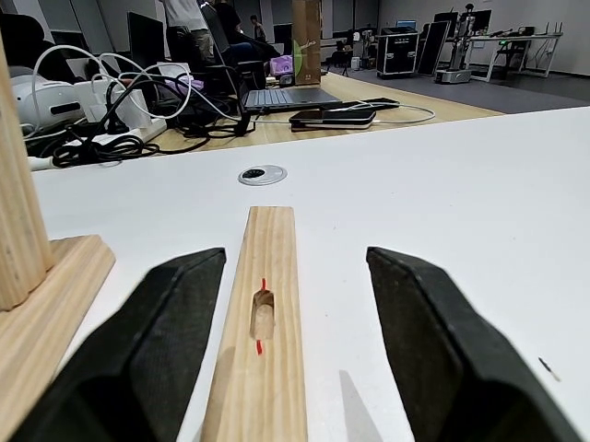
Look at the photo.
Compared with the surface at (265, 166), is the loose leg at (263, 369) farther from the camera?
no

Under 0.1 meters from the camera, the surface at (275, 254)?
no

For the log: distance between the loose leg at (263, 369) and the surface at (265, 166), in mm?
284

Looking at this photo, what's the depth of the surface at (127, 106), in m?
0.489

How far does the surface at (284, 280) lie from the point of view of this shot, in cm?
15.2

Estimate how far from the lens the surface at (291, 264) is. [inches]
6.4

